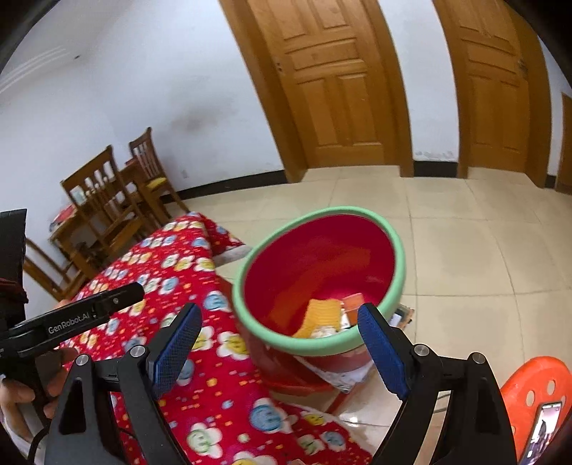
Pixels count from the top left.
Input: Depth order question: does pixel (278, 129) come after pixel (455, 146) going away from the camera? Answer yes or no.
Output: Yes
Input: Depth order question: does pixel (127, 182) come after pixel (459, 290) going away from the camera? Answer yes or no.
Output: Yes
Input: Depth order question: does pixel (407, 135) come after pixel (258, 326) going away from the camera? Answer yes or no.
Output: Yes
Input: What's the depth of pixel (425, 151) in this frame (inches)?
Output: It's about 45.4 in away.
